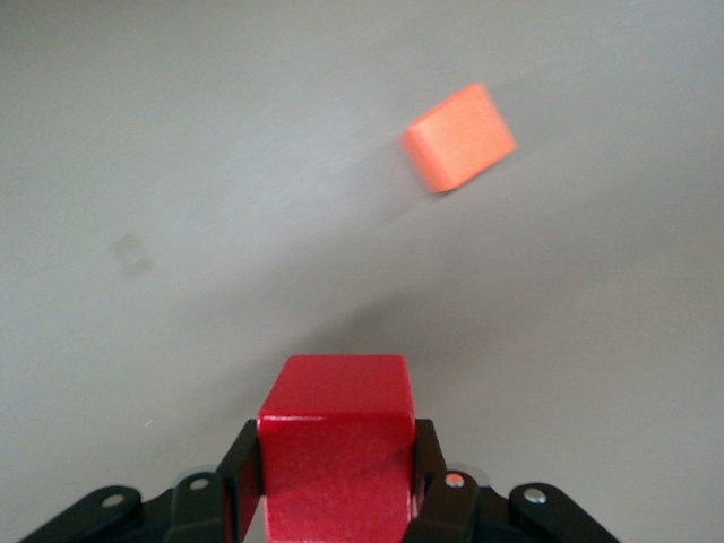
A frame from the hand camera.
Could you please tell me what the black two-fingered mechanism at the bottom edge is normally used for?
It is normally used for gripping and holding objects.
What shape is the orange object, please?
Roughly a cube
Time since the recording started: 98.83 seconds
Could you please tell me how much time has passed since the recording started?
98.83 seconds have passed since the recording started.
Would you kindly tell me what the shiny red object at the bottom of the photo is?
It is a red block.
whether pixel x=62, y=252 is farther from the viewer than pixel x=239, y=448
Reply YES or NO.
YES
